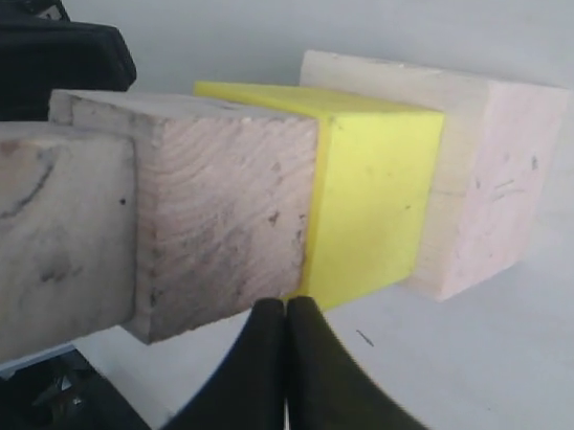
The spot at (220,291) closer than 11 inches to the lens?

yes

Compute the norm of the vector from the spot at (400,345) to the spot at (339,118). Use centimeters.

19.6

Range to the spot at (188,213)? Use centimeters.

11.0

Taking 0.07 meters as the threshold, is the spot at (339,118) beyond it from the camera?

yes

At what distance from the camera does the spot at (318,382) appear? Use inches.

3.2

